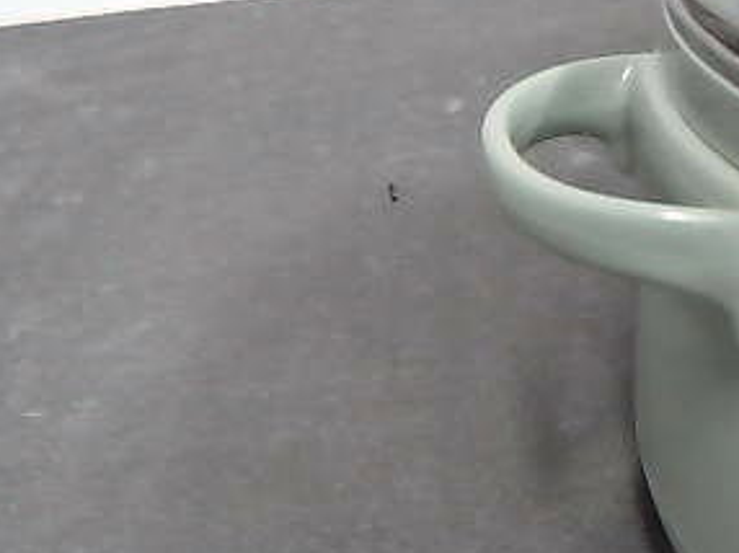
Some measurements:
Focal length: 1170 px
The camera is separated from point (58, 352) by 41.0cm.
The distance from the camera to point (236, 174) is 52.1cm.
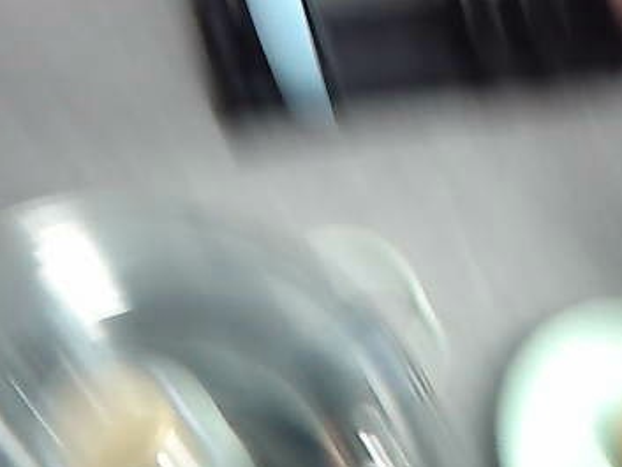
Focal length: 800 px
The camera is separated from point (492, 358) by 50.9cm.
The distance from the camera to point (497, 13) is 63.4cm.
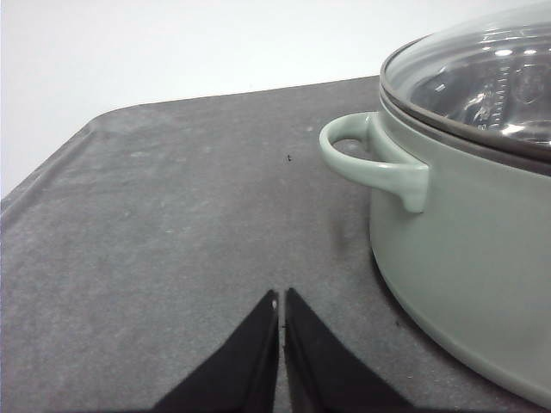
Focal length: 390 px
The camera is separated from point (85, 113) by 76.4cm.
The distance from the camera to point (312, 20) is 66.8cm.
